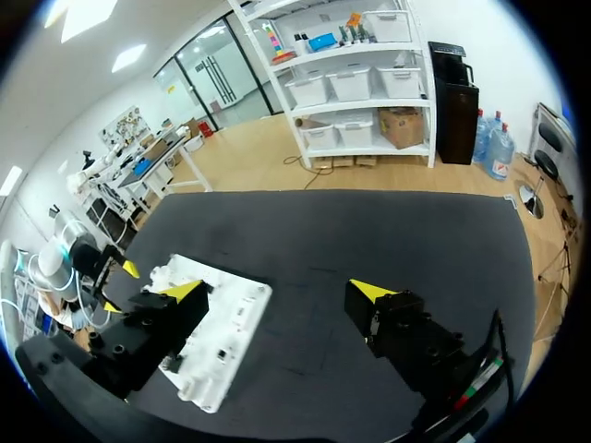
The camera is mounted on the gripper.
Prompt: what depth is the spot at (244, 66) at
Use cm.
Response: 246 centimetres

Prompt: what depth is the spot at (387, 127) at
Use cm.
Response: 122 centimetres

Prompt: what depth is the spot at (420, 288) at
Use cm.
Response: 21 centimetres

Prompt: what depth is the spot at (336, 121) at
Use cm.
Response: 137 centimetres

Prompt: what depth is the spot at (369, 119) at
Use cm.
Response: 122 centimetres

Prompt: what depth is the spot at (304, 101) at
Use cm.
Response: 129 centimetres

